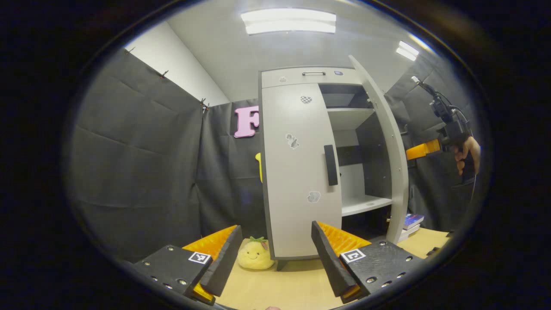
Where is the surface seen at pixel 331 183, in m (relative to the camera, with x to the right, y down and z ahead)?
(0.175, 0.093, 0.396)

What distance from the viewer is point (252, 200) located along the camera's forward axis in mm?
1026

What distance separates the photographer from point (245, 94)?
8.848 ft

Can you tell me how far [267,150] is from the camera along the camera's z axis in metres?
0.493

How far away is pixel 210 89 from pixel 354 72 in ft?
7.541

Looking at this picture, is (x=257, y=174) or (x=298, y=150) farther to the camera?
(x=257, y=174)

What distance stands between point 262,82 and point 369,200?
846 mm

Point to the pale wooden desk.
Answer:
[297, 289]

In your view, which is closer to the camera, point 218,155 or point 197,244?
point 197,244

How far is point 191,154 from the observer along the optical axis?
3.307 ft

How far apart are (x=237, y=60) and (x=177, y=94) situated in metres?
1.480

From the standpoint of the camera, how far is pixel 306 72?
1.760 feet

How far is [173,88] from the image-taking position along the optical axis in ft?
2.501

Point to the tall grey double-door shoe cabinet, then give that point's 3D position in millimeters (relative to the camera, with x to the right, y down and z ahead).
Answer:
(310, 77), at (167, -425, 537)

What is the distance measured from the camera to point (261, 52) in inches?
60.97

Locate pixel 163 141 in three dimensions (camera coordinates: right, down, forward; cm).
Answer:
(-76.9, -12.5, 72.1)

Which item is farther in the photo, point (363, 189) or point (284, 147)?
point (363, 189)

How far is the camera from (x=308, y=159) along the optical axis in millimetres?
455

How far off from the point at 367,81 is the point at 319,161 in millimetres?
492
